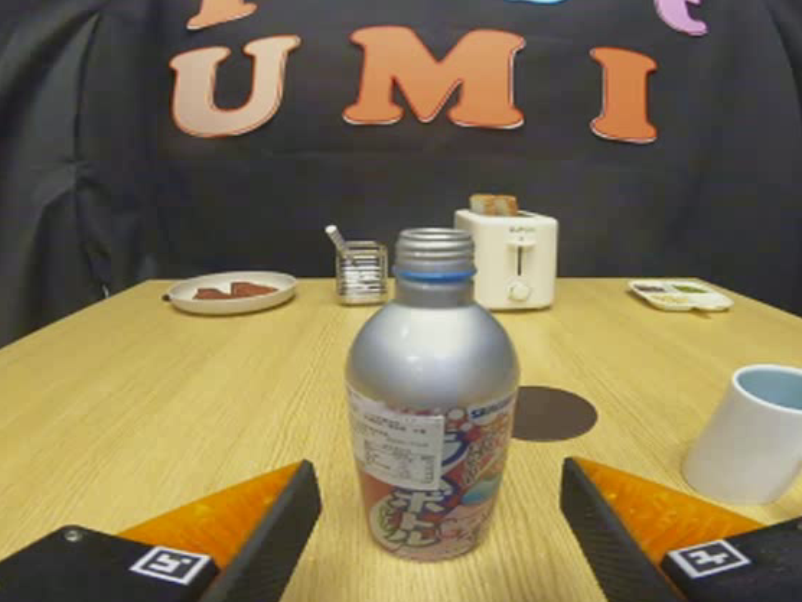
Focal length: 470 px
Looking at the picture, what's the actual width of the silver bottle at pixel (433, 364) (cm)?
5.9 cm
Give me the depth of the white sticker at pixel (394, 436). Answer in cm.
15.7 cm
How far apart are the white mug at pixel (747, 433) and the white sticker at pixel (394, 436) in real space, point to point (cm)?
18.0 cm
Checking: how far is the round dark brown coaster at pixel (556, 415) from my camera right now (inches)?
13.0 in
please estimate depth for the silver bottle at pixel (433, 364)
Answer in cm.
15.0 cm
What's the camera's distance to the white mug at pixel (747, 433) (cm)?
19.1 cm
